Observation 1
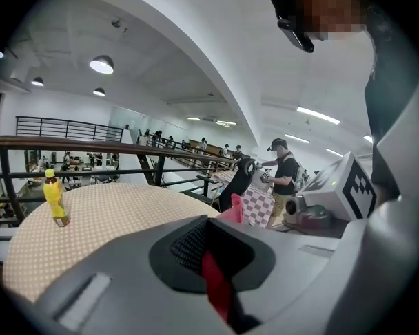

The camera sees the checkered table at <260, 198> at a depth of 1.5 m.
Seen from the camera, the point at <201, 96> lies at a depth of 5.2 m.
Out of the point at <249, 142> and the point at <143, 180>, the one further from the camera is the point at <249, 142>.
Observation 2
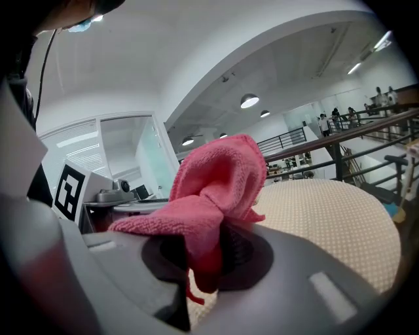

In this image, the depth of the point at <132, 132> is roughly 1.6 m.
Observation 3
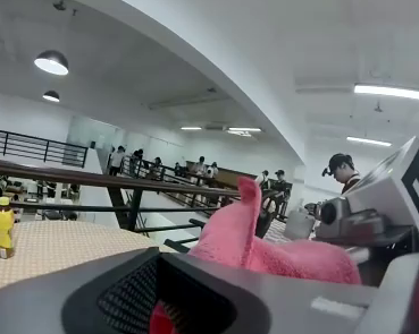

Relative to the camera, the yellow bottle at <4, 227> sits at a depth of 0.3 m.
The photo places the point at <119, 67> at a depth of 4.7 m.
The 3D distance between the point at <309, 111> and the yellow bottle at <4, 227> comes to 7.2 m.
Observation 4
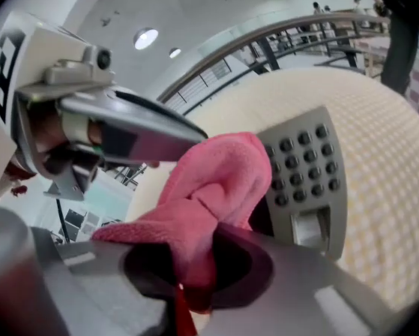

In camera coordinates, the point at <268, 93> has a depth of 0.4 m.
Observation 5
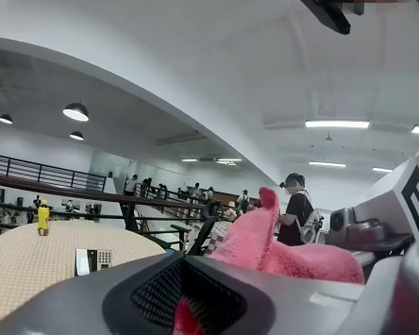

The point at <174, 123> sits 6.3 m from the camera.
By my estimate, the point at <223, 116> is 3.0 m from the camera.
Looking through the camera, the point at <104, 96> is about 4.2 m away.
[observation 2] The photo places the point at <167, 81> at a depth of 1.7 m.
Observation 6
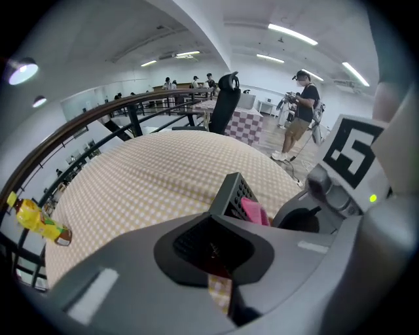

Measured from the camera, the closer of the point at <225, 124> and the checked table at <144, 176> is the checked table at <144, 176>.
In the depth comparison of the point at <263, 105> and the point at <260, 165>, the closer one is the point at <260, 165>.
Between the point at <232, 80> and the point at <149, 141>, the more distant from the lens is the point at <232, 80>.
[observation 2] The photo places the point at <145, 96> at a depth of 1.7 m.
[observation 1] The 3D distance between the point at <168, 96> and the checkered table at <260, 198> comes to 7.7 m.
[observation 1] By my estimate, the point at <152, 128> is 6.9 m from the camera.
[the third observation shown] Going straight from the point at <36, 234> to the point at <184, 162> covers 8.5 m.
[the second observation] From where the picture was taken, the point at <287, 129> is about 5.7 m away.
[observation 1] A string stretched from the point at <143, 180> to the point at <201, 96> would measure 5.4 m.
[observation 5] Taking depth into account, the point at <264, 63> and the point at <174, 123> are 4.5 m apart.
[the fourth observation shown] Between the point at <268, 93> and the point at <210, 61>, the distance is 0.6 m.
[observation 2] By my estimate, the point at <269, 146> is 6.9 m from the camera.
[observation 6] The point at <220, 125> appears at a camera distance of 1.0 m.
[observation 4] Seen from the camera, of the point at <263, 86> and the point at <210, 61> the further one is the point at <210, 61>.
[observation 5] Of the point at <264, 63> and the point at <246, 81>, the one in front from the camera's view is the point at <264, 63>.
